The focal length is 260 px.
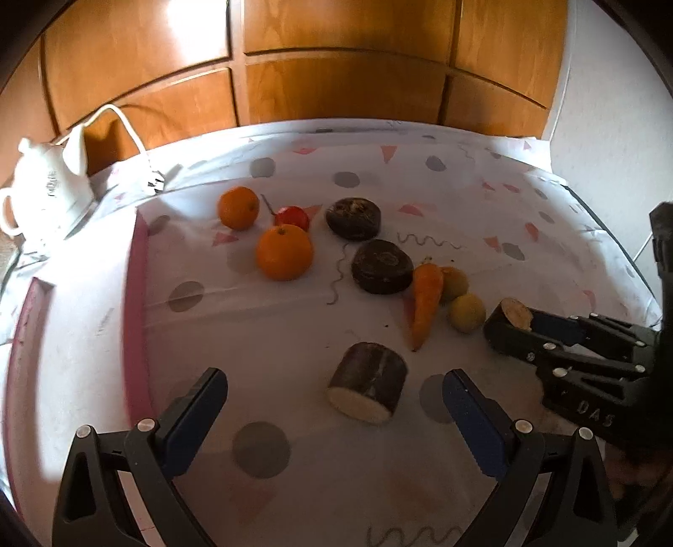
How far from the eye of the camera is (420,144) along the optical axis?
1.019 ft

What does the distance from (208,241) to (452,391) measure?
0.699 feet

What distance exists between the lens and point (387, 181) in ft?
0.928

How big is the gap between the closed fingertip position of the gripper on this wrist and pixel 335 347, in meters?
0.022

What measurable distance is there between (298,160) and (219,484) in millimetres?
315

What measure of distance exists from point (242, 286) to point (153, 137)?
0.387 metres

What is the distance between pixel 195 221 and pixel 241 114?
0.860ft

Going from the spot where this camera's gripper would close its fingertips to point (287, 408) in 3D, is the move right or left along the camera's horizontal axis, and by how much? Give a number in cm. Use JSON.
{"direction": "left", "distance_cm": 2.5}

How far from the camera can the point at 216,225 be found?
219 millimetres

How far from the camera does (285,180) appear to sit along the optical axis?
10.77 inches

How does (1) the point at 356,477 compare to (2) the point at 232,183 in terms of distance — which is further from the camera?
(2) the point at 232,183

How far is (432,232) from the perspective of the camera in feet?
0.755

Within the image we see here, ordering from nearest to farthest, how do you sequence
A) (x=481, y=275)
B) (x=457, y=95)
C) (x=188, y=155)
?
(x=481, y=275), (x=188, y=155), (x=457, y=95)

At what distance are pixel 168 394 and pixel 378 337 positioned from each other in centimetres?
13.6

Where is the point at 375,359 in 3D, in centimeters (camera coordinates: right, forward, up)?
(1.9, 11.5, -3.0)

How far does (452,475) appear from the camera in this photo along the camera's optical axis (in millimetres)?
103

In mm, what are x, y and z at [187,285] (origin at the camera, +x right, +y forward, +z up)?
(-112, 175, 6)

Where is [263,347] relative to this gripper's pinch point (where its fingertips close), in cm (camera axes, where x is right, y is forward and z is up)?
(-4.2, 1.9, 0.2)

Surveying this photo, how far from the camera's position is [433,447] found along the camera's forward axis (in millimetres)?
114

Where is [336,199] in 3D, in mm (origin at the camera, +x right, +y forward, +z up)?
(2, 257, 98)

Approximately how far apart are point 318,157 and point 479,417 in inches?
11.92

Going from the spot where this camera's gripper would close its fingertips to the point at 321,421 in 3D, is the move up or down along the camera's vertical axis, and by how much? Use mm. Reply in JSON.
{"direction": "down", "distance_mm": 32}

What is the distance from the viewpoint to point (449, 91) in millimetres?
361

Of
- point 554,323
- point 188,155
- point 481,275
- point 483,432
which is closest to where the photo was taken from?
point 483,432

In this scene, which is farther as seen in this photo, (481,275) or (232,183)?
(232,183)

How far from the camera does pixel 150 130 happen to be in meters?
0.293

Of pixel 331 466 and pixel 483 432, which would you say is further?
pixel 331 466
